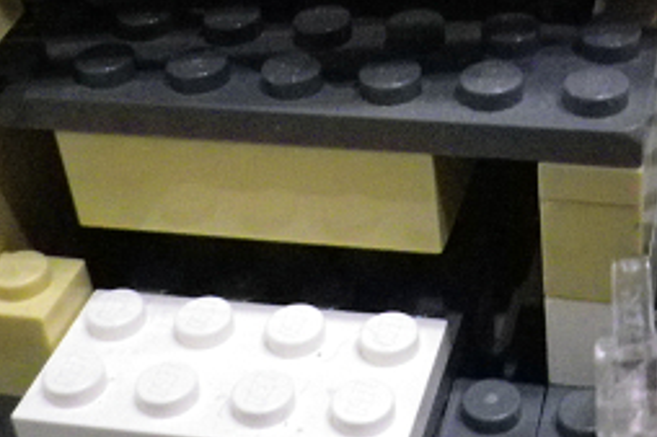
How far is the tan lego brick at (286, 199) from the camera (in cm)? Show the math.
Edge pixels: (66, 178), (457, 207)
Physical span: about 3.4 cm
Span in pixels = sqrt((457 - 66)^2 + (207 - 178)^2) = 392 px
Focal length: about 1340 px
Distance = focal length * physical span / span in pixels = 1340 * 3.4 / 392 = 11.6 cm
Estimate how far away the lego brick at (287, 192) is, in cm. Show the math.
Edge pixels: (64, 174), (459, 205)
Physical span: about 3.4 cm
Span in pixels = sqrt((459 - 64)^2 + (205 - 174)^2) = 396 px
Distance = focal length * physical span / span in pixels = 1340 * 3.4 / 396 = 11.5 cm
